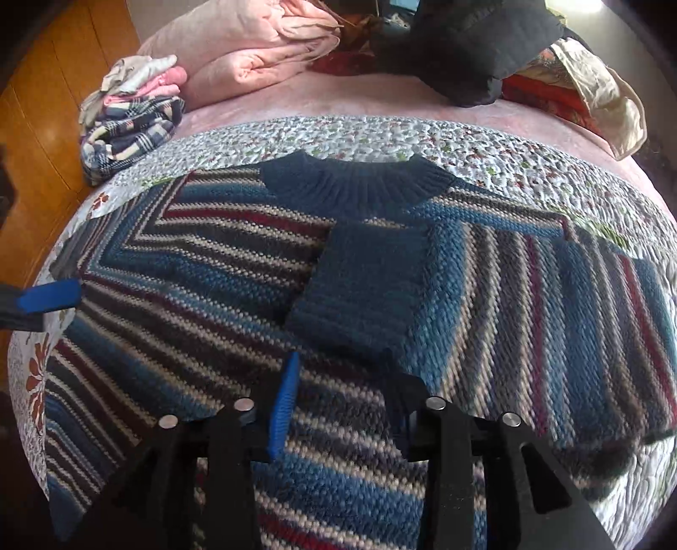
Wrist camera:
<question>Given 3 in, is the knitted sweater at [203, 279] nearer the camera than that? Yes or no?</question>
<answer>No</answer>
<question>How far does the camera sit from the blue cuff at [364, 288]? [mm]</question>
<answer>157 mm</answer>
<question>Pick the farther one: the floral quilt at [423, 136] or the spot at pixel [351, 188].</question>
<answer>The floral quilt at [423, 136]</answer>
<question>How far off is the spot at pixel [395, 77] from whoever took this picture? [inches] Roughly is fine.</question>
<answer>18 in</answer>
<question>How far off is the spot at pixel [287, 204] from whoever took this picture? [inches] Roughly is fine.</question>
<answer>8 in</answer>
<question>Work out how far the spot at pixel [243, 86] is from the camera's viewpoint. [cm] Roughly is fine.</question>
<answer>51 cm</answer>
